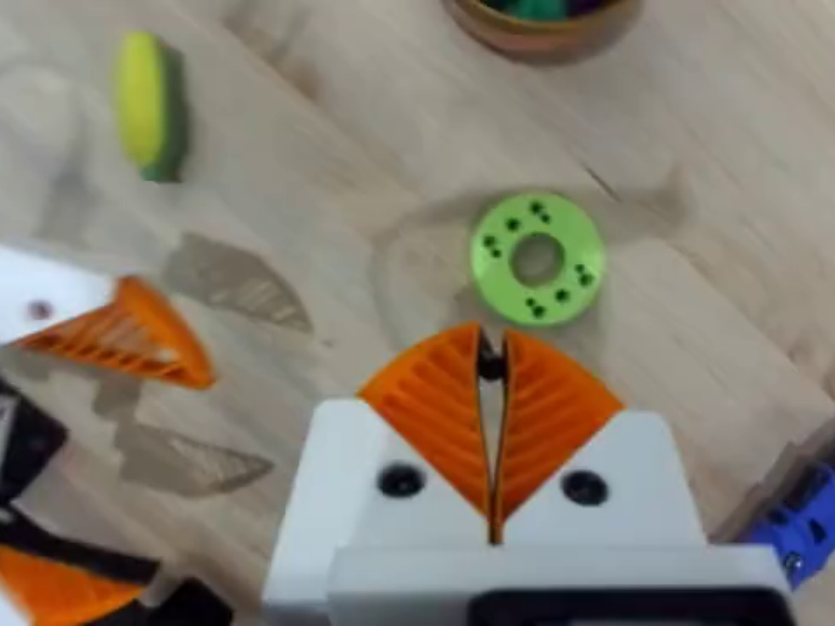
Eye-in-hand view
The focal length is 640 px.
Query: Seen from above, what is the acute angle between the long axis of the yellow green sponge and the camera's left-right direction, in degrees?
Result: roughly 89°
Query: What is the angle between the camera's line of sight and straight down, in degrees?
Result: roughly 10°
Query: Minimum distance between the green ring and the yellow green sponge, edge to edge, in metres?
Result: roughly 0.195 m
